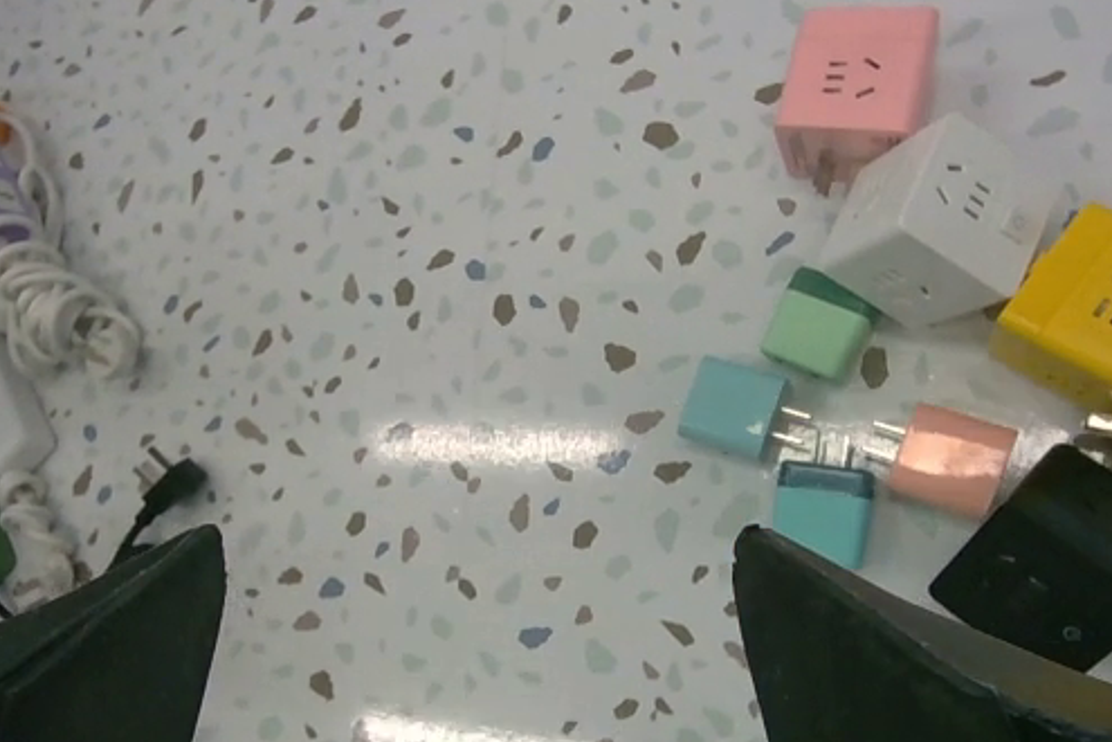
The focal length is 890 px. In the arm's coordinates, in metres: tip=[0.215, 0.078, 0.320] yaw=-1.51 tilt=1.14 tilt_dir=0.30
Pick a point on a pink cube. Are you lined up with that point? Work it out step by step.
Pink cube: pixel (854, 75)
Spot straight below the gripper: (774, 594)
Gap right in the picture: about 0.059 m
Gap up in the picture: about 0.224 m
Picture right, in the arm's axes = (cos(yaw), sin(yaw)) = (cos(-1.51), sin(-1.51)) = (0.061, -0.998)
Picture up, in the arm's axes = (-sin(yaw), cos(yaw)) = (0.998, 0.061)
Move = gap right * picture right + gap up * picture up = 0.059 * (0.061, -0.998) + 0.224 * (0.998, 0.061) = (0.227, -0.045) m
Goal = tip + move = (0.215, 0.078) + (0.227, -0.045) = (0.442, 0.033) m
Length of the move = sqrt(0.227^2 + (-0.045)^2) = 0.231 m
Lined up (within 0.02 m)? 0.231 >= 0.02, so no
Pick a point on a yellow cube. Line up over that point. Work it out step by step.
Yellow cube: pixel (1108, 300)
Spot straight below the gripper: (774, 594)
Gap right in the picture: about 0.140 m
Gap up in the picture: about 0.108 m
Picture right, in the arm's axes = (cos(yaw), sin(yaw)) = (cos(-1.51), sin(-1.51)) = (0.061, -0.998)
Picture up, in the arm's axes = (-sin(yaw), cos(yaw)) = (0.998, 0.061)
Move = gap right * picture right + gap up * picture up = 0.140 * (0.061, -0.998) + 0.108 * (0.998, 0.061) = (0.116, -0.133) m
Goal = tip + move = (0.215, 0.078) + (0.116, -0.133) = (0.331, -0.055) m
Length of the move = sqrt(0.116^2 + (-0.133)^2) = 0.176 m
Lined up to begin with (within 0.02 m)? 0.176 >= 0.02, so no
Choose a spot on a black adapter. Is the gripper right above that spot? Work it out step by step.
Black adapter: pixel (1063, 547)
Spot straight below the gripper: (774, 594)
Gap right in the picture: about 0.113 m
Gap up in the picture: about 0.013 m
Picture right, in the arm's axes = (cos(yaw), sin(yaw)) = (cos(-1.51), sin(-1.51)) = (0.061, -0.998)
Picture up, in the arm's axes = (-sin(yaw), cos(yaw)) = (0.998, 0.061)
Move = gap right * picture right + gap up * picture up = 0.113 * (0.061, -0.998) + 0.013 * (0.998, 0.061) = (0.020, -0.112) m
Goal = tip + move = (0.215, 0.078) + (0.020, -0.112) = (0.235, -0.034) m
Length of the move = sqrt(0.020^2 + (-0.112)^2) = 0.114 m
Lined up (within 0.02 m)? 0.114 >= 0.02, so no
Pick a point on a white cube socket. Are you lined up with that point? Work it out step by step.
White cube socket: pixel (940, 221)
Spot straight below the gripper: (774, 594)
Gap right in the picture: about 0.085 m
Gap up in the picture: about 0.141 m
Picture right, in the arm's axes = (cos(yaw), sin(yaw)) = (cos(-1.51), sin(-1.51)) = (0.061, -0.998)
Picture up, in the arm's axes = (-sin(yaw), cos(yaw)) = (0.998, 0.061)
Move = gap right * picture right + gap up * picture up = 0.085 * (0.061, -0.998) + 0.141 * (0.998, 0.061) = (0.146, -0.076) m
Goal = tip + move = (0.215, 0.078) + (0.146, -0.076) = (0.361, 0.002) m
Length of the move = sqrt(0.146^2 + (-0.076)^2) = 0.165 m
Lined up (within 0.02 m)? 0.165 >= 0.02, so no
